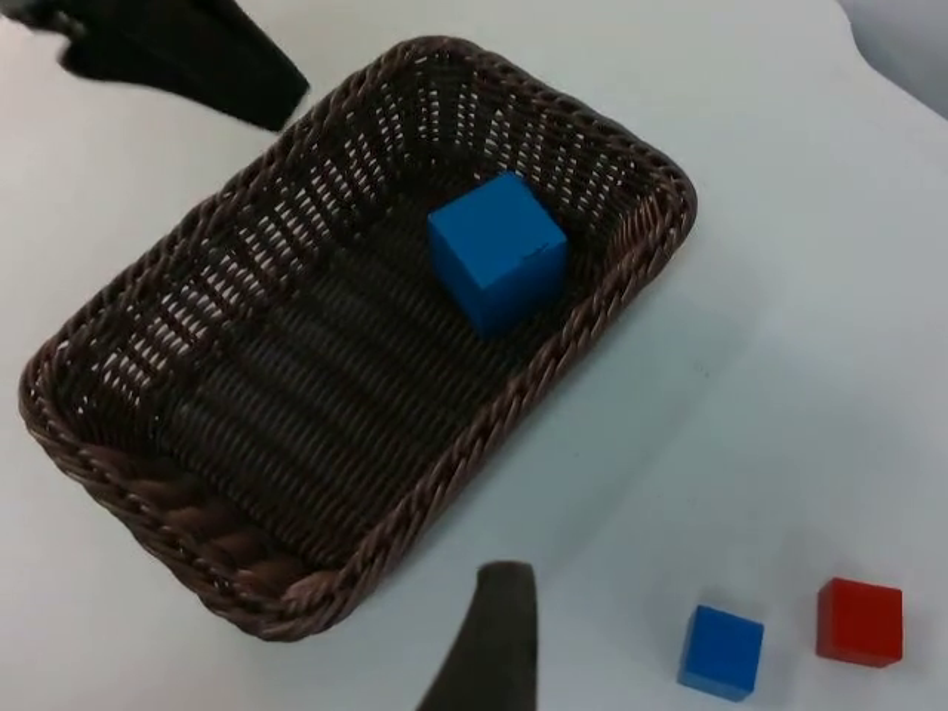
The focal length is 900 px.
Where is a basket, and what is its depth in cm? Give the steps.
Location: (132, 459)
Endpoints: (139, 542), (558, 92)
Span in the image = √((558 - 139)² + (542 - 92)²) = 615 px
True span ≈ 29.5 cm
Distance from the camera = focal length · true span / span in the image = 900 · 29.5 / 615 = 43.2 cm
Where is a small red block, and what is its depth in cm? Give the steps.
Location: (859, 622)
Endpoints: (859, 663), (862, 582)
Span in the image = √((862 - 859)² + (663 - 582)²) = 81 px
True span ≈ 3.5 cm
Distance from the camera = focal length · true span / span in the image = 900 · 3.5 / 81 = 38.9 cm
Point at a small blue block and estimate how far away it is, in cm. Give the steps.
Location: (722, 649)
Endpoints: (685, 645), (757, 663)
Span in the image = √((757 - 685)² + (663 - 645)²) = 74 px
True span ≈ 2.9 cm
Distance from the camera = focal length · true span / span in the image = 900 · 2.9 / 74 = 35.3 cm
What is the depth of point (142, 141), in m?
0.545
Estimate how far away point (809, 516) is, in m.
0.434
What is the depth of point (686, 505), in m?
0.438
